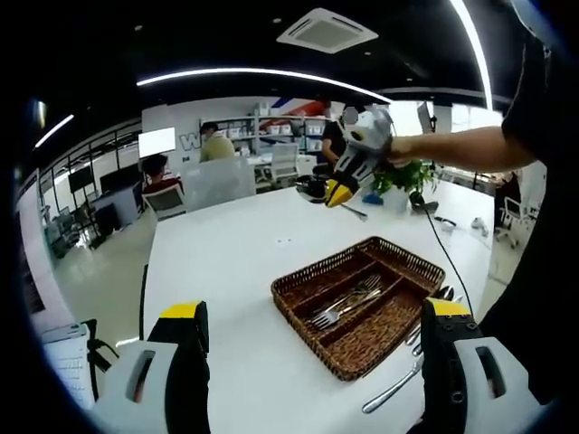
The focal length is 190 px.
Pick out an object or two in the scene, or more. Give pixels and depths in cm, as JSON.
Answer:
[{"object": "tray", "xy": [380, 325], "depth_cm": 31.9}, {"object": "tabletop", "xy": [226, 262], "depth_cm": 52.6}]

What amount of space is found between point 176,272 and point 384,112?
652mm

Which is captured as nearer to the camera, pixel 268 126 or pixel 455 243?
pixel 455 243

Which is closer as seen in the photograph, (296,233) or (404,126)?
(296,233)

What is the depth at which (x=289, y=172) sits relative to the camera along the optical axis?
2.854m

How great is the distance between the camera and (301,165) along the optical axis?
9.724 ft

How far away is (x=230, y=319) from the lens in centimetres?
34.0

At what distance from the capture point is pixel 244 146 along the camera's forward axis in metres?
4.267

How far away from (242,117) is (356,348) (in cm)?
497.5

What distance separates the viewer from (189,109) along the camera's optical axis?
10.918 feet

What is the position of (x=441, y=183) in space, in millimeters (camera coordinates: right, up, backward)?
(1278, 365, -1466)

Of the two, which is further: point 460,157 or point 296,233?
point 296,233

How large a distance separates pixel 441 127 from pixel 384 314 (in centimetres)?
591.9

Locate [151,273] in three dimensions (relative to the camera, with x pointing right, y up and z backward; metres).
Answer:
(-0.500, -0.164, -0.446)

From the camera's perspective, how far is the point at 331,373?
240 mm

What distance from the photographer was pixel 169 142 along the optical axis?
2.018m

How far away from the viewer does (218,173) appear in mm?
1053

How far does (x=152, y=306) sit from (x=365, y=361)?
49.9 cm
